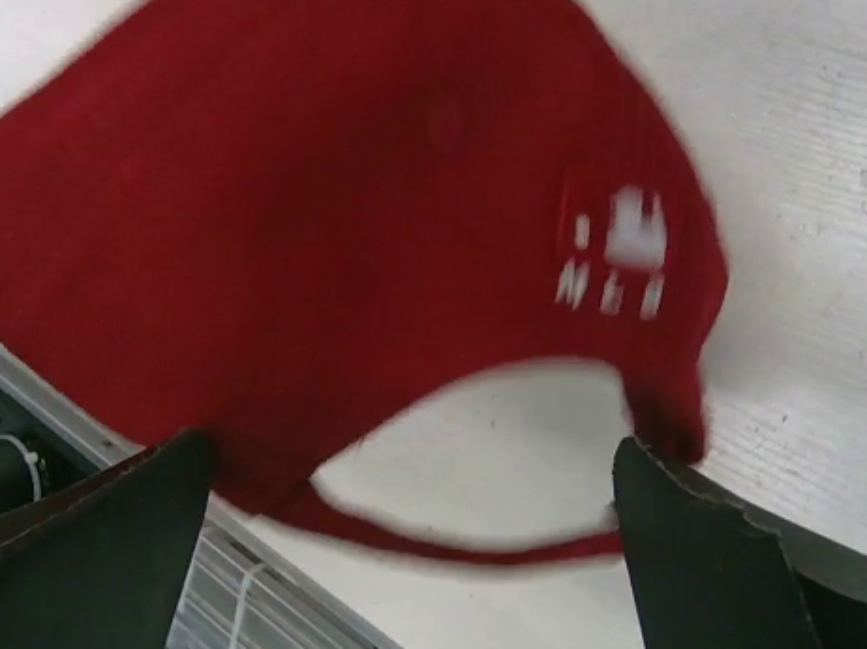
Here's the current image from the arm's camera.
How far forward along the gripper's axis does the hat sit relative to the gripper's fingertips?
Roughly 3.6 cm
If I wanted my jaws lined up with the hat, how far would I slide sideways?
1.0 cm left
